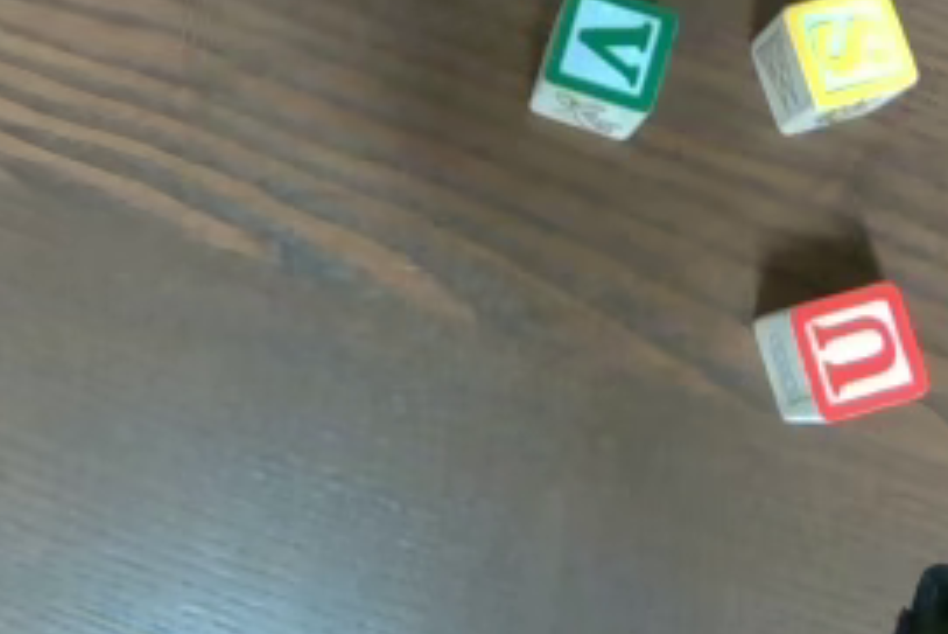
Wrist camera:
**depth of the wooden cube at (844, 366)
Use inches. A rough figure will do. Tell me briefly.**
The z-distance from the camera to the wooden cube at (844, 366) is 11in.

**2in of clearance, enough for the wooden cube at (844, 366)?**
Yes

